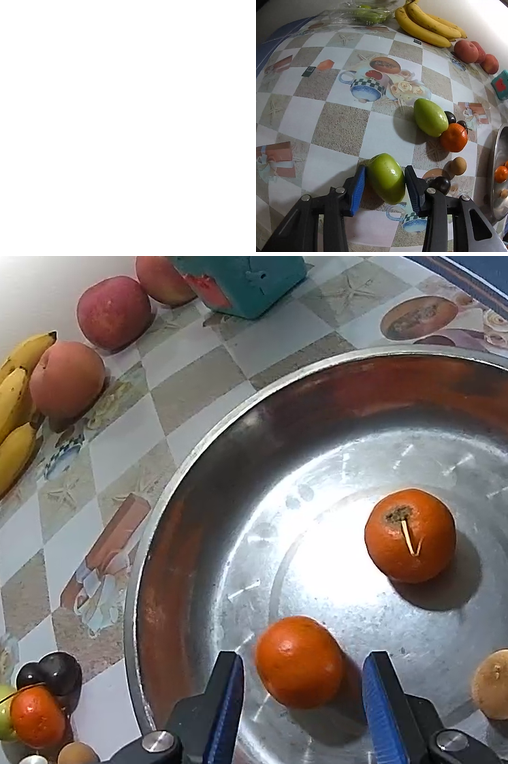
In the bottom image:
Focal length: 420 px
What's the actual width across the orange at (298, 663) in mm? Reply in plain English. I'd say 33 millimetres.
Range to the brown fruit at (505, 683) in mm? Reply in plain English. Close to 128 millimetres.
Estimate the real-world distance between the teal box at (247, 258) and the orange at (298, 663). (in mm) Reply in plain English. It's about 260 millimetres.
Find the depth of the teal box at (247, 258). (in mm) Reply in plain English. 233 millimetres or so.
